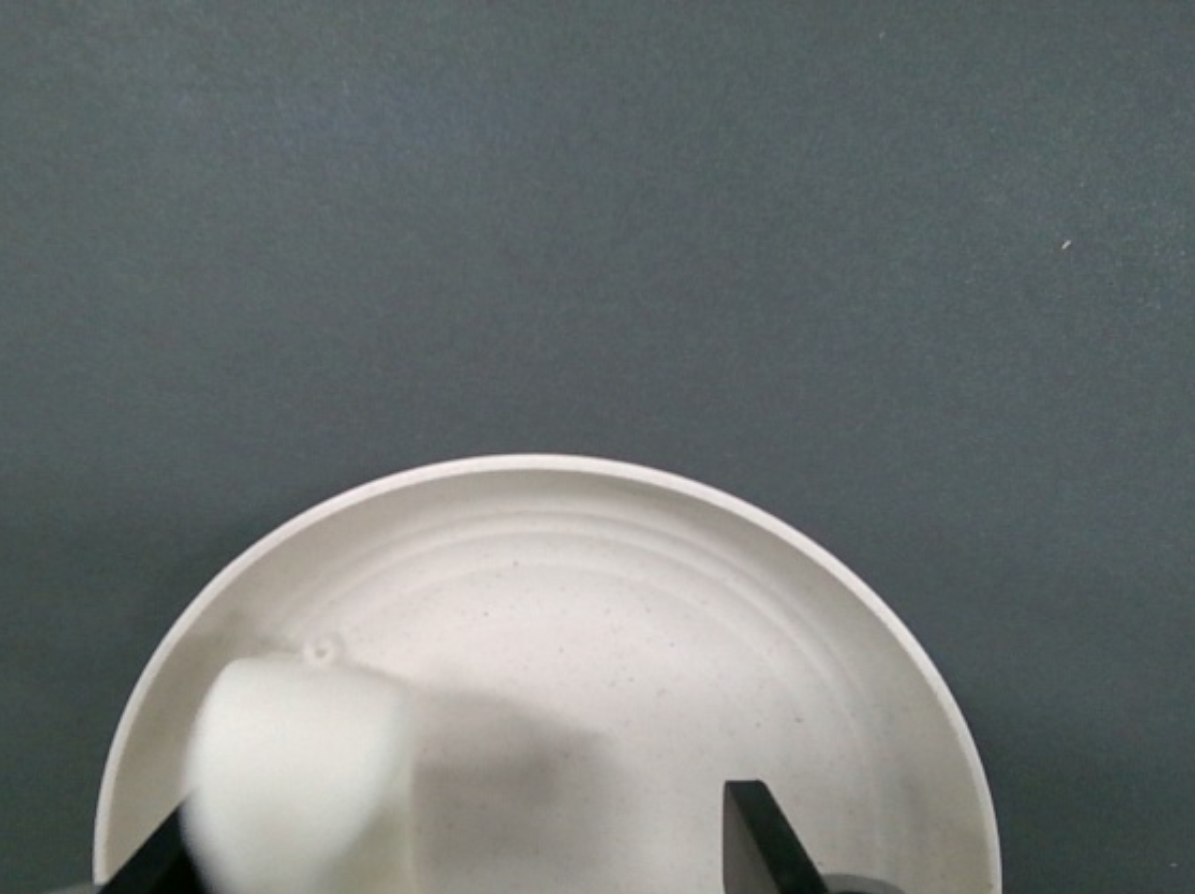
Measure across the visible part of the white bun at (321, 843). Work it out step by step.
Real span ≈ 3.9 cm
Edges: (187, 843), (412, 843)
Span in the image = 412 - 187 = 225 px
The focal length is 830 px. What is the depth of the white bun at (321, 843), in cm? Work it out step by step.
Depth = focal length · real span / span in the image = 830 · 3.9 / 225 = 14.4 cm
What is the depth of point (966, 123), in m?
0.18
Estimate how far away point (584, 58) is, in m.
0.19
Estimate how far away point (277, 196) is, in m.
0.19
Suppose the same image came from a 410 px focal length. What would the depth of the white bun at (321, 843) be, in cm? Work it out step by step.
Depth = focal length · real span / span in the image = 410 · 3.9 / 225 = 7.1 cm
